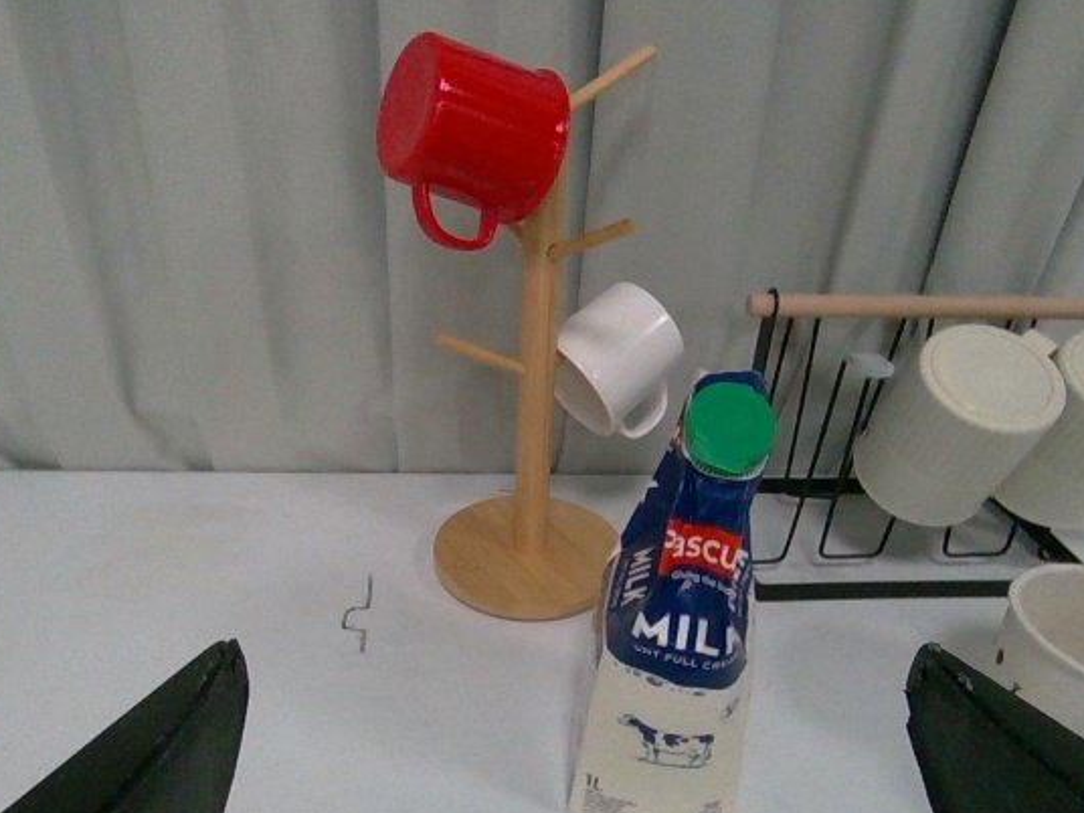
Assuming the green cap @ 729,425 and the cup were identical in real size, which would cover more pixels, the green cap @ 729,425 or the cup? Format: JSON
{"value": "the green cap"}
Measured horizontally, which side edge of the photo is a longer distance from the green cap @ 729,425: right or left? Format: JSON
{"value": "left"}
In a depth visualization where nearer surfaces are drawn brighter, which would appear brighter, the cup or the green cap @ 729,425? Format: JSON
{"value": "the green cap"}
